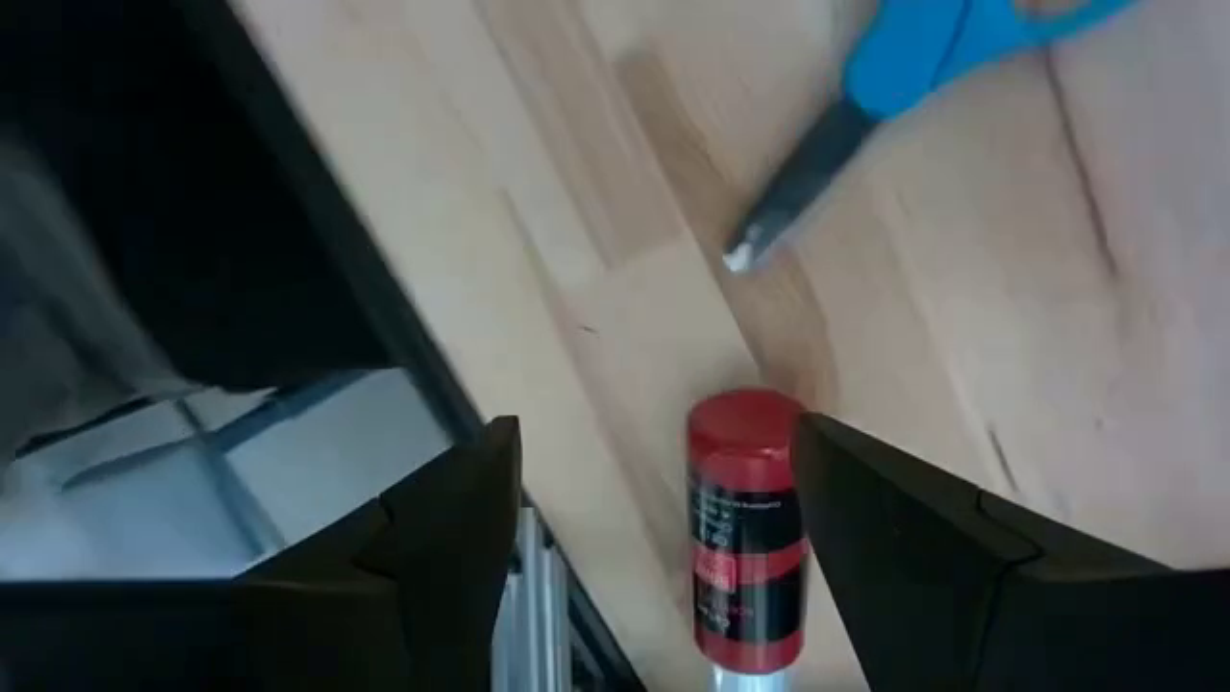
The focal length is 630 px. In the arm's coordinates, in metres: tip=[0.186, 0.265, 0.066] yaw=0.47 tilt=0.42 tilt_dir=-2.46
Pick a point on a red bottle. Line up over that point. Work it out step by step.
Red bottle: at (746, 529)
Where the gripper would land: (759, 302)
Error right in the picture ~ 0.009 m, ignoring height (the point only appears left of the landing spot because of the viewpoint)
Error up in the picture ~ -0.051 m
Picture right, in the arm's axes = (cos(yaw), sin(yaw)) = (cos(0.47), sin(0.47)) = (0.892, 0.453)
Picture up, in the arm's axes = (-sin(yaw), cos(yaw)) = (-0.453, 0.892)
Move = error right * picture right + error up * picture up = 0.009 * (0.892, 0.453) + (-0.051) * (-0.453, 0.892) = (0.031, -0.041) m
New position = tip + move = (0.186, 0.265) + (0.031, -0.041) = (0.217, 0.224) m
Distance to move = sqrt(0.031**2 + (-0.041)**2) = 0.051 m
Lined up before the move (within 0.02 m)? 0.051 >= 0.02, so no
